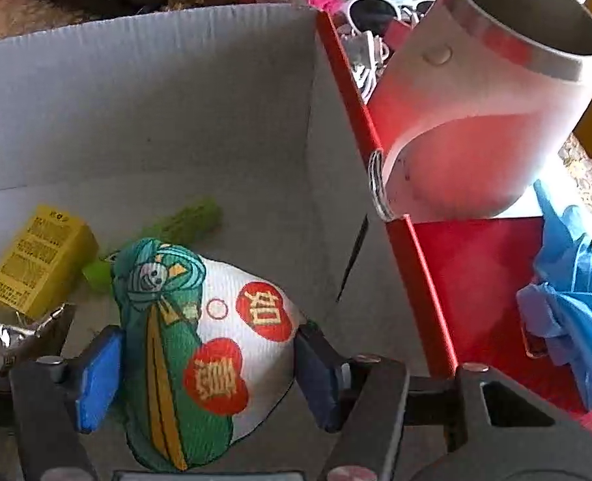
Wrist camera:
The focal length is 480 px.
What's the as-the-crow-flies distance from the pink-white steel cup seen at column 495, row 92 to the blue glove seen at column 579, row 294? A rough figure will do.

~10 cm

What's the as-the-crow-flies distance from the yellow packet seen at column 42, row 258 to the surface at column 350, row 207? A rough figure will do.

~15 cm

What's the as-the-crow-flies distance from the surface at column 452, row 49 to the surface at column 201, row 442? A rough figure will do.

~18 cm

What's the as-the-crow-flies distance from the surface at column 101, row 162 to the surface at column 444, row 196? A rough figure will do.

~20 cm

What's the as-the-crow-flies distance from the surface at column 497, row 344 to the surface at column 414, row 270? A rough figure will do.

~11 cm

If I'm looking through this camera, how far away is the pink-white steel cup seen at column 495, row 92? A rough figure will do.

~19 cm

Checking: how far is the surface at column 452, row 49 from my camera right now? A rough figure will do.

~19 cm

